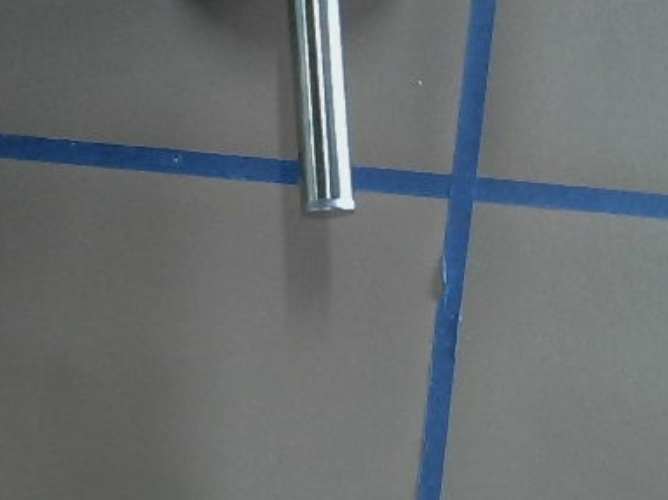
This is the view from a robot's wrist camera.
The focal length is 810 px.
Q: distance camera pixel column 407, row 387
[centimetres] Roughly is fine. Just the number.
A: 34
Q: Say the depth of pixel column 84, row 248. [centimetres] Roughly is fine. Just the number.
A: 32
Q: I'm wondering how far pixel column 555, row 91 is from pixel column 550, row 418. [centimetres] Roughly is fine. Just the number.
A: 13
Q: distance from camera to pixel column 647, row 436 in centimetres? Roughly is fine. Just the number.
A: 35
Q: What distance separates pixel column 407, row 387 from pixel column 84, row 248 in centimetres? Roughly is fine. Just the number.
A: 15
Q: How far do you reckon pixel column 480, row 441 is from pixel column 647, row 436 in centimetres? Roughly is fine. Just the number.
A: 7
